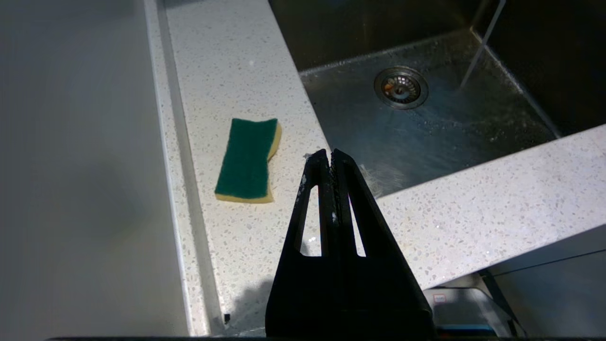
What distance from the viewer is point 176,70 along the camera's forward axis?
1.489 ft

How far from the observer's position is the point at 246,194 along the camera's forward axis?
34.0 centimetres

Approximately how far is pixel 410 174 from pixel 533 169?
0.808ft

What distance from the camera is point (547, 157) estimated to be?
1.127 feet

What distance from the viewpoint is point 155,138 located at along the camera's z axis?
34.6 centimetres

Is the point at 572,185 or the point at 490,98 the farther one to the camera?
the point at 490,98

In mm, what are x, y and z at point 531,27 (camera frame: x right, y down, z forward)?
(449, -292, 588)

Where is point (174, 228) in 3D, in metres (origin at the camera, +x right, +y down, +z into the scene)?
(-0.117, 0.048, 0.279)

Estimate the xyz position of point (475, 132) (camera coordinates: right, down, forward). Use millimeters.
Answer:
(346, -87, 607)

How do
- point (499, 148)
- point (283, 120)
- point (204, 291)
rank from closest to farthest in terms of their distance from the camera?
point (204, 291), point (283, 120), point (499, 148)

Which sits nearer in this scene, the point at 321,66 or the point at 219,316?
the point at 219,316

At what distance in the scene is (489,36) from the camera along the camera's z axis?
0.681 meters

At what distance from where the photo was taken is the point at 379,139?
2.024 ft

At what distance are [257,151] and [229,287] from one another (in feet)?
0.519

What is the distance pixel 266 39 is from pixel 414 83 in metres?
0.361

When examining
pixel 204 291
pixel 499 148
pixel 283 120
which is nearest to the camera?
pixel 204 291

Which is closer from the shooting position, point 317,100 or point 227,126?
point 227,126

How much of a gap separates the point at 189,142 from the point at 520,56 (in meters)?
0.675

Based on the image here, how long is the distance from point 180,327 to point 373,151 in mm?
459

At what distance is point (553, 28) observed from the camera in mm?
553

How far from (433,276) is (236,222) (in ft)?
0.674

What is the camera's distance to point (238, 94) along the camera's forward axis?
16.80 inches

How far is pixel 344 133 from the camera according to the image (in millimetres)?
624
